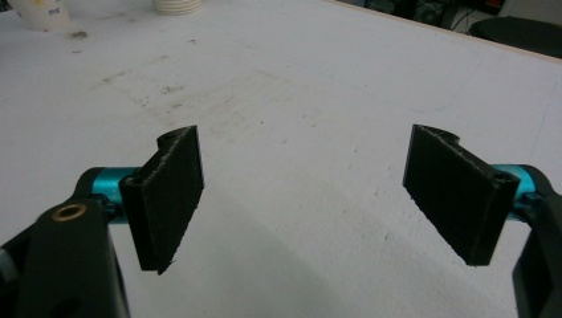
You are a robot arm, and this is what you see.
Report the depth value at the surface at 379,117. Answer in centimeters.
~25.3 centimetres.

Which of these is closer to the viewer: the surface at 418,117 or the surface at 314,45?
The surface at 418,117.

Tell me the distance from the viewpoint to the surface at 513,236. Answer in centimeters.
~17.1 centimetres.

